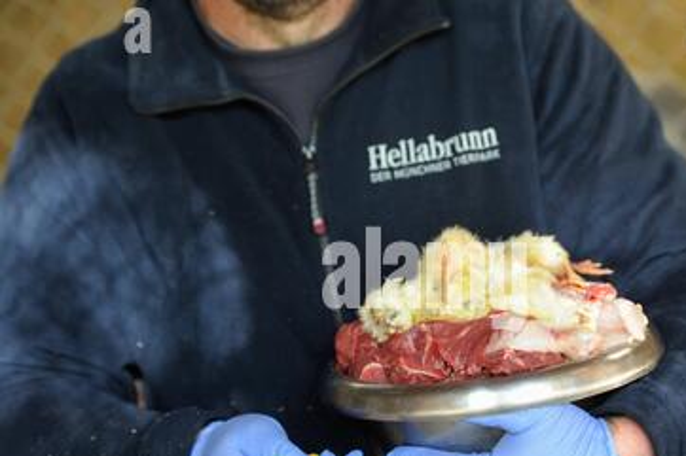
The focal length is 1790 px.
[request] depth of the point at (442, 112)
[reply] 1.64 meters
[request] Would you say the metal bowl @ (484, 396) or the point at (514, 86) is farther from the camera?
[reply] the point at (514, 86)
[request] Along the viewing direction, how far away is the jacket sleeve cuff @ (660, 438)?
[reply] 1.44 meters
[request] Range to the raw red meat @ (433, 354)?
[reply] 1.36 meters
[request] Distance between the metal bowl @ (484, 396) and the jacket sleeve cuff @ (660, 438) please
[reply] 0.21 meters
